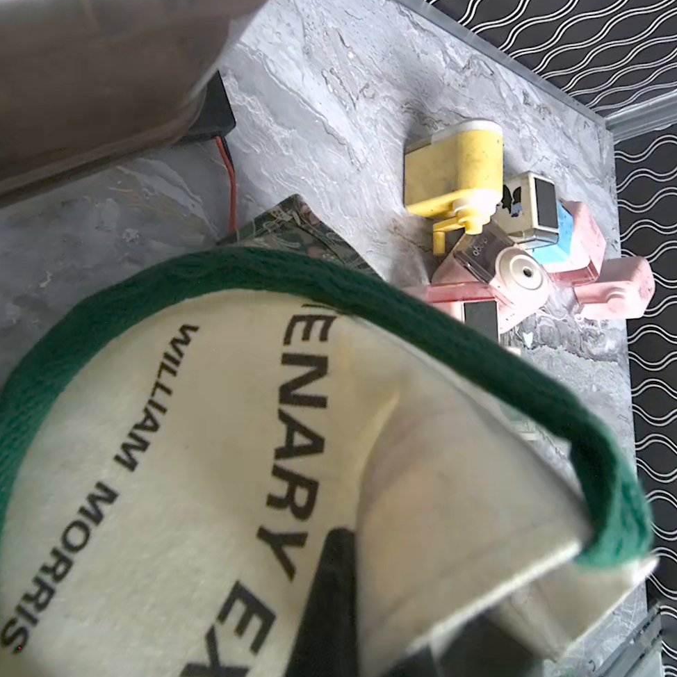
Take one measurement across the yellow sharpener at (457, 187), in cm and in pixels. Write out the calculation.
Actual span ≈ 8.6 cm
Edge pixels: (404, 187), (502, 187)
Apparent span = 502 - 404 = 98 px
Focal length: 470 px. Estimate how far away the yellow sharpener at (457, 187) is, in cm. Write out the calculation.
Depth = focal length * actual span / apparent span = 470 * 8.6 / 98 = 41.2 cm
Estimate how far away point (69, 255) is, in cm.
25.1
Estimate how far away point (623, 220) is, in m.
0.802
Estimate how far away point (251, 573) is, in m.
0.108
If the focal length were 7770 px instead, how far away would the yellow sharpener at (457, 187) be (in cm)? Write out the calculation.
Depth = focal length * actual span / apparent span = 7770 * 8.6 / 98 = 681.9 cm
